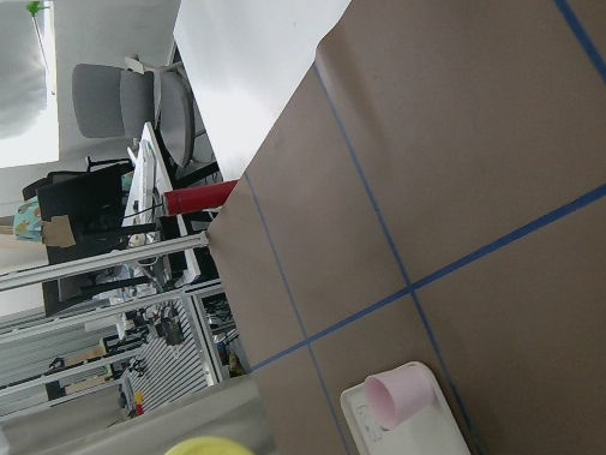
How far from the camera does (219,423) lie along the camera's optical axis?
1.926 metres

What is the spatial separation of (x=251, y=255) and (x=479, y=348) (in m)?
0.708

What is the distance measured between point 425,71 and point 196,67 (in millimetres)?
1119

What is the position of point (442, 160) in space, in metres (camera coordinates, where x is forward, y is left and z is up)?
(0.698, -0.176, 0.085)

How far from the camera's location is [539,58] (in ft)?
1.792

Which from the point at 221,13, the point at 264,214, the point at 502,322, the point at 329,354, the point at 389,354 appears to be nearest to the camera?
the point at 502,322

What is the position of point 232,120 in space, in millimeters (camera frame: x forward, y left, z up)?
(1508, 193, 292)

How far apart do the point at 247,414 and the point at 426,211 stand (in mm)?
1440

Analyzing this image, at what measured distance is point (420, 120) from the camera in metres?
0.715

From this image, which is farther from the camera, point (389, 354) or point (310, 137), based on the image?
point (310, 137)

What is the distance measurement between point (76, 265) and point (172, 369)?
47.94 inches

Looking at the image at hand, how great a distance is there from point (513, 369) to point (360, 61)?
0.462m

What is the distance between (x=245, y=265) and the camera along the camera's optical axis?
1.369m

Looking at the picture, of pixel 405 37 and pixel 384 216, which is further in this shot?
pixel 384 216

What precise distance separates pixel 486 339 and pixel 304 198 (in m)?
0.452

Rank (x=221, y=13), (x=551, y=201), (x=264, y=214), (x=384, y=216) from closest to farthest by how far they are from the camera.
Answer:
(x=551, y=201), (x=384, y=216), (x=264, y=214), (x=221, y=13)

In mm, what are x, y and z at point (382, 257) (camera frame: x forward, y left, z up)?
(856, -122, -46)

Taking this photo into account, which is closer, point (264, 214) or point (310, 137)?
point (310, 137)

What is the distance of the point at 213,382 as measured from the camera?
79.33 inches

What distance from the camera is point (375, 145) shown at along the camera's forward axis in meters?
0.811

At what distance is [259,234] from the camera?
125.3 centimetres

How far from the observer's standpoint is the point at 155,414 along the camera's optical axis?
6.206ft

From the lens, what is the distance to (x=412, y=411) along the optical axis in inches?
30.53
